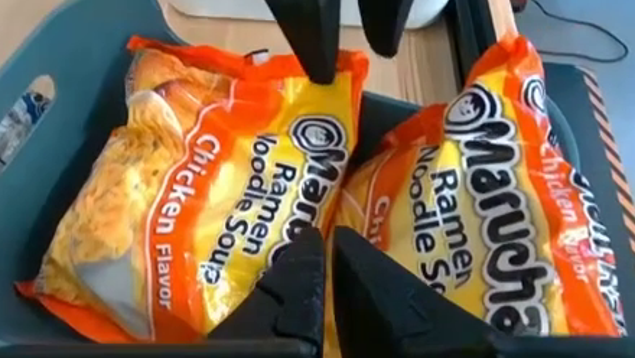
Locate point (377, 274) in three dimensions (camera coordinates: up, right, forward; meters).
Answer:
(-0.016, 0.010, 0.079)

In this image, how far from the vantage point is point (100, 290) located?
0.574ft

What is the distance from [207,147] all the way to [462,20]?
0.182m

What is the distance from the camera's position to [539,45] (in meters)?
1.515

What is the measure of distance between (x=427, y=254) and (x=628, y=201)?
52.29 inches

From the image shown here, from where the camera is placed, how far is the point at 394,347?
0.202 feet

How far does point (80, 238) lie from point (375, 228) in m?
0.114

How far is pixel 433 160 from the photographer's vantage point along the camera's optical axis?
0.511 feet

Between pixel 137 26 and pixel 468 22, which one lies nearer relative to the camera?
pixel 137 26

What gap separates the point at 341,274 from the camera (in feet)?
0.287

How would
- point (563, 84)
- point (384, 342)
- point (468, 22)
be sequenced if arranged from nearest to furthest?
1. point (384, 342)
2. point (468, 22)
3. point (563, 84)

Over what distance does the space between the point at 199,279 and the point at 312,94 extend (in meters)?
0.085

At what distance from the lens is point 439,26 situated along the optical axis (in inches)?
11.88

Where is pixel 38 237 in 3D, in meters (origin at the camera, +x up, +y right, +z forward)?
(-0.026, -0.123, 0.198)

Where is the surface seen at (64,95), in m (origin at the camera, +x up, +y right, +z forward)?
(0.036, -0.110, 0.194)

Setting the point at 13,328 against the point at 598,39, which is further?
the point at 598,39

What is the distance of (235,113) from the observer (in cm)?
18.8

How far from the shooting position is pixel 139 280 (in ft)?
0.566

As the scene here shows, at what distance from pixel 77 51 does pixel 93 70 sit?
1.2cm

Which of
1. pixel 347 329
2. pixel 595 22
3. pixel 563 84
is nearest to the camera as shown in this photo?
pixel 347 329

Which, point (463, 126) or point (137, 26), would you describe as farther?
point (137, 26)

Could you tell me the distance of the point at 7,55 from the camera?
26.8cm
